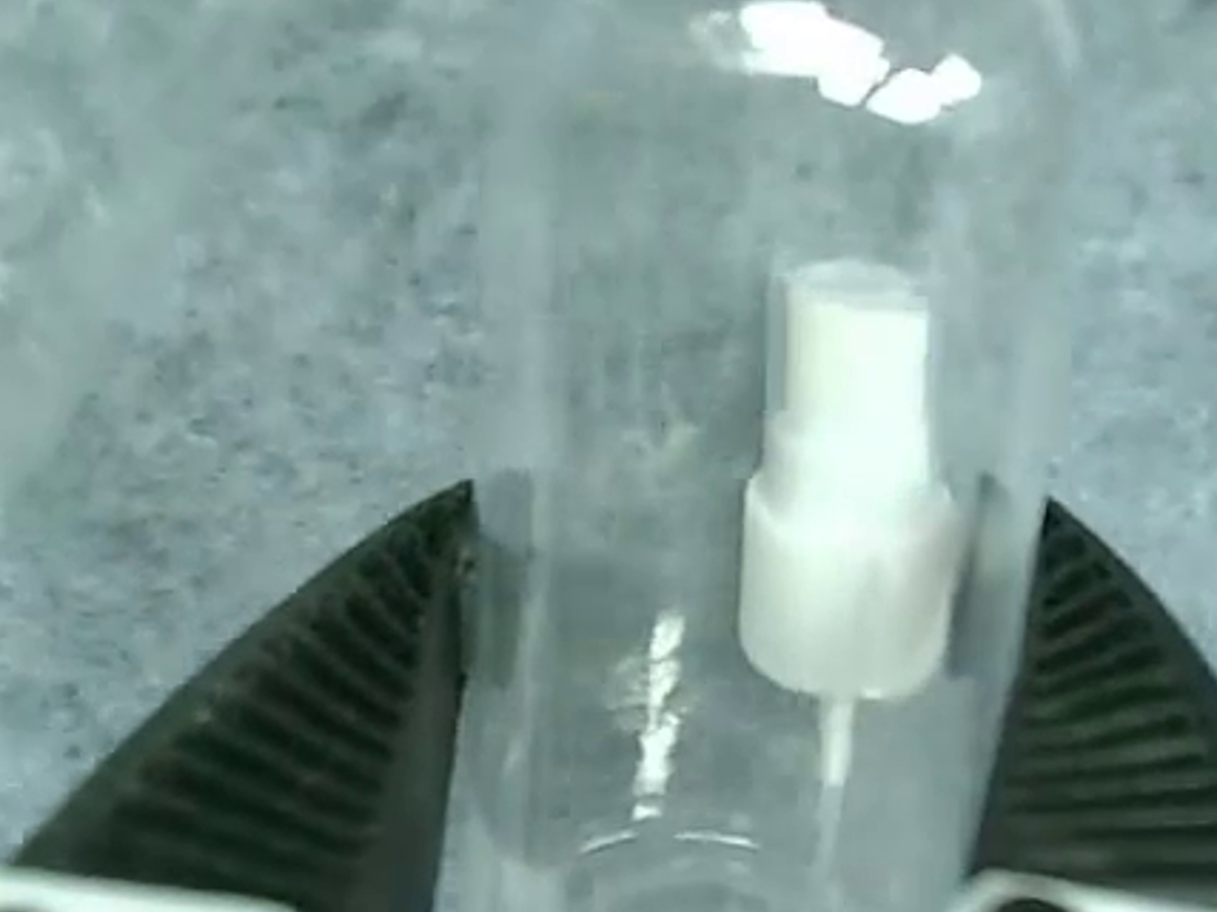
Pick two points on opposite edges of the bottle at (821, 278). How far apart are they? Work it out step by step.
Real size ≈ 5.6 cm
Opposite edges: (486, 263), (1058, 290)
Apparent size = √((1058 − 486)² + (290 − 263)²) = 573 px
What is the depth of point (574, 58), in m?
0.12
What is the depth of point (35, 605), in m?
0.15
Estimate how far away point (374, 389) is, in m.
0.14
